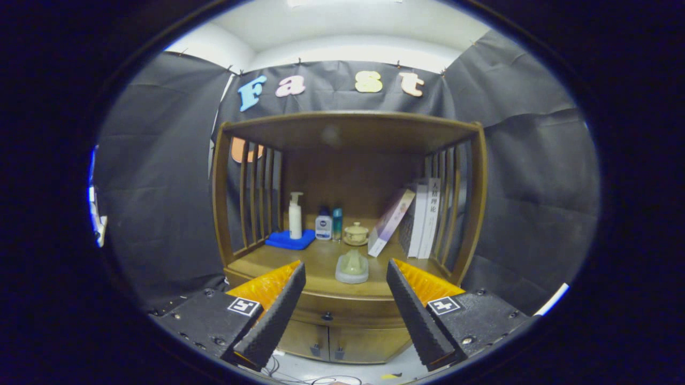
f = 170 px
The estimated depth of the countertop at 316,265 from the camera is 407 millimeters.
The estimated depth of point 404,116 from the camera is 251 millimeters.
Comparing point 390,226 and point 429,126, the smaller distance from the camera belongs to point 429,126.
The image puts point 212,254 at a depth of 824 millimeters.
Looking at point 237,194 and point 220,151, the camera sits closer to point 220,151.
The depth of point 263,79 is 931 millimeters.
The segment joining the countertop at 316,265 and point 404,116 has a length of 433 millimeters.
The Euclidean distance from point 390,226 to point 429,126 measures 301 millimeters.
